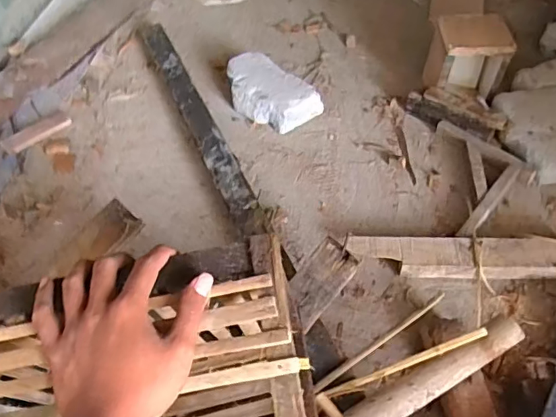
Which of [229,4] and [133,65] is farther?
[229,4]

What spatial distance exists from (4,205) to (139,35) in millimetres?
549

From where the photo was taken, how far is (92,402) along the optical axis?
1.172 ft

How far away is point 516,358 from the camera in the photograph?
79.7 cm

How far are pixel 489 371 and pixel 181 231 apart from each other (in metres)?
0.55

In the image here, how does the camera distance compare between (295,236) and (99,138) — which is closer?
(295,236)

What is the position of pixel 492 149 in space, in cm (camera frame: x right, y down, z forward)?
(40.2, -11.1, 100.0)

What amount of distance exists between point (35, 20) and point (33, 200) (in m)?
0.61

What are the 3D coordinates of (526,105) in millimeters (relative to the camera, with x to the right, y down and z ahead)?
(480, -198, 1030)

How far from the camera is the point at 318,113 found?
1120mm

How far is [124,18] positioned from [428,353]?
1.11 m

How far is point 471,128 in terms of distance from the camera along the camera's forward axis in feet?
3.38

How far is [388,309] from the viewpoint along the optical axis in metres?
0.84

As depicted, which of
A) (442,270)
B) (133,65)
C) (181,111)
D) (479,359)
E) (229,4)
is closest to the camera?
(479,359)

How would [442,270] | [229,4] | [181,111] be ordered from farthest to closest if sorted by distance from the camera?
[229,4]
[181,111]
[442,270]

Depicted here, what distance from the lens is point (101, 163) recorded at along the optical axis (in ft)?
3.47

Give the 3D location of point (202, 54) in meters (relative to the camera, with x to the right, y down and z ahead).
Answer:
(-0.182, -0.372, 1.258)

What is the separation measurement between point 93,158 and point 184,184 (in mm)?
218

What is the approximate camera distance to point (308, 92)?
1087 millimetres

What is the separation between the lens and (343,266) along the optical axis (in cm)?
76.5

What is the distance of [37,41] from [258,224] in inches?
31.79

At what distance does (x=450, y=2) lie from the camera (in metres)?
1.37

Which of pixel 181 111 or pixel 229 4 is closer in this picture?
pixel 181 111
